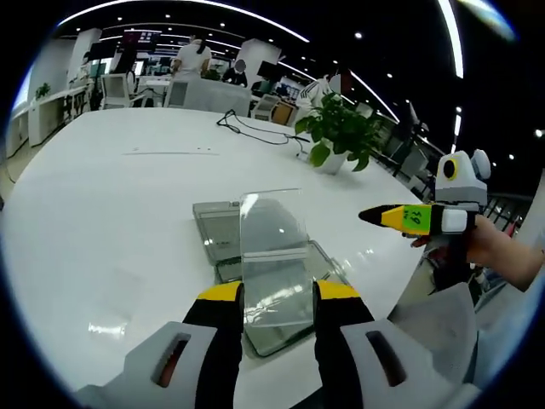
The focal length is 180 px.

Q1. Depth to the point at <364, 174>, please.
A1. About 38.4 inches

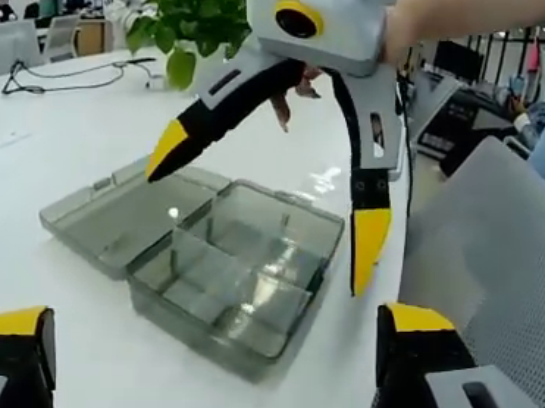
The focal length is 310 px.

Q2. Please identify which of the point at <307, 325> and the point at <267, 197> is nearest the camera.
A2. The point at <307, 325>

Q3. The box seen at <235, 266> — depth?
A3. About 8.4 inches

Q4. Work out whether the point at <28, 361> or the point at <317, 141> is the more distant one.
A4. The point at <317, 141>

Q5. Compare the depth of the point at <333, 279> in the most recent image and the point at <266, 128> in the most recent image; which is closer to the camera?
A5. The point at <333, 279> in the most recent image

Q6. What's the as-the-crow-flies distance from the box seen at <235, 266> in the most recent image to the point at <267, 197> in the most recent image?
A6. About 4.1 inches

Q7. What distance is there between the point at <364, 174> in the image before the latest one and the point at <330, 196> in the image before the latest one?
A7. About 23.1 inches

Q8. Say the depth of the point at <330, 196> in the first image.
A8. About 21.2 inches

